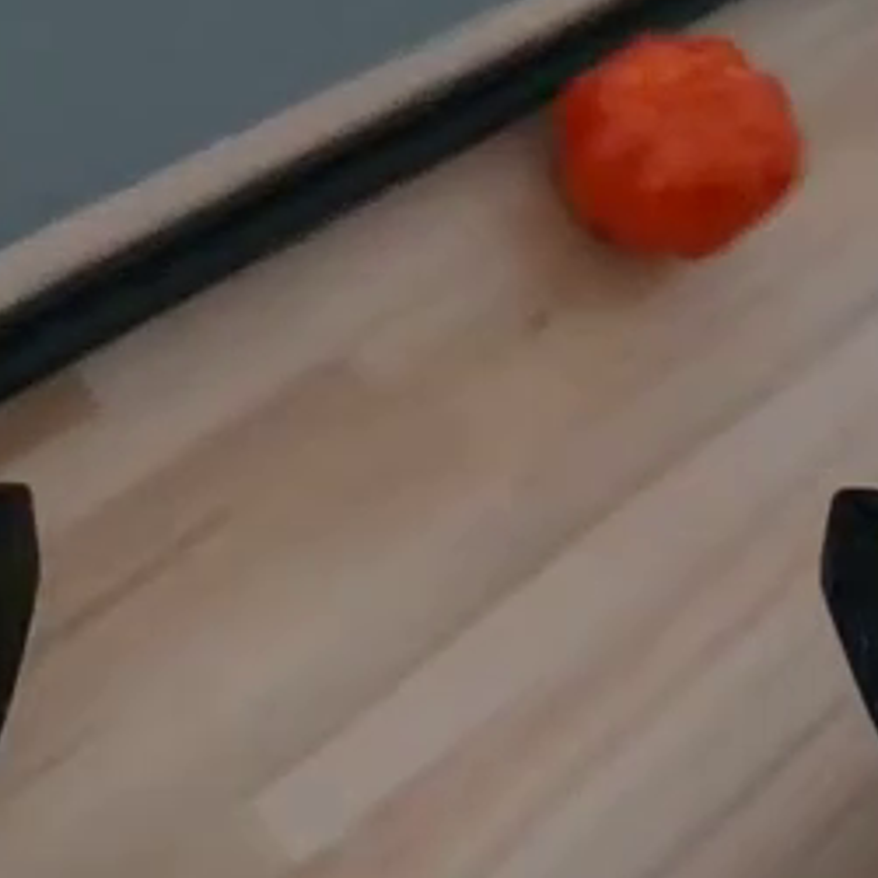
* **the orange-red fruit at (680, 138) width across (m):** 0.074
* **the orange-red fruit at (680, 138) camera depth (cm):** 35.6
